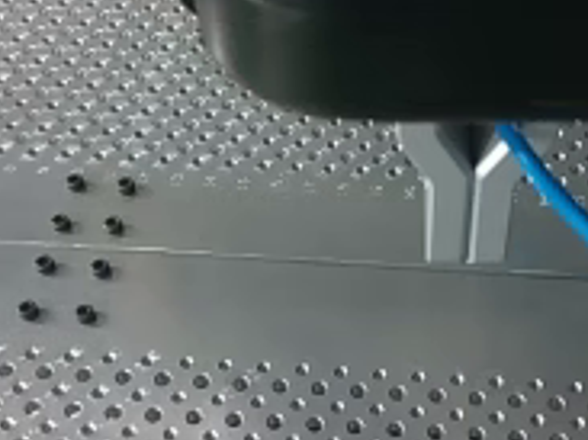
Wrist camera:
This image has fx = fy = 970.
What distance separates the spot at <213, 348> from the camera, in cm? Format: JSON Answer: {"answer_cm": 51.6}
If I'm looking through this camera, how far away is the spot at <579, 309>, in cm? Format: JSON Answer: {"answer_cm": 51.5}
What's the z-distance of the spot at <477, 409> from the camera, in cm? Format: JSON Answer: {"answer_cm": 48.2}
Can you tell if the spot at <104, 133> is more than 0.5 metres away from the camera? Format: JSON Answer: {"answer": true}
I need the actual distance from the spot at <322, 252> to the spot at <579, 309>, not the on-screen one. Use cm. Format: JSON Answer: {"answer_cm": 14.5}
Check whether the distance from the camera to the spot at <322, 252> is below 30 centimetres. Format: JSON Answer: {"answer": false}
